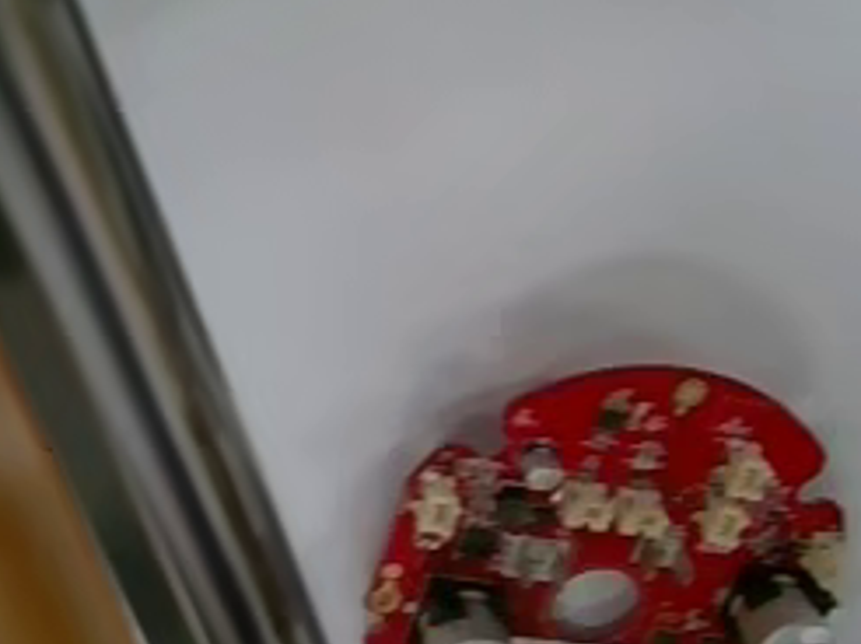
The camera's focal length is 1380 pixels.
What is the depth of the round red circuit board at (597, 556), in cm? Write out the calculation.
Real span ≈ 9.7 cm
Edge pixels: (364, 629), (822, 486)
Apparent span = √((822 − 364)² + (629 − 486)²) = 480 px
Depth = focal length × real span / apparent span = 1380 × 9.7 / 480 = 27.9 cm
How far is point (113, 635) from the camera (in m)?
0.268
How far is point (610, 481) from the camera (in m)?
0.254
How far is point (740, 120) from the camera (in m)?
0.250
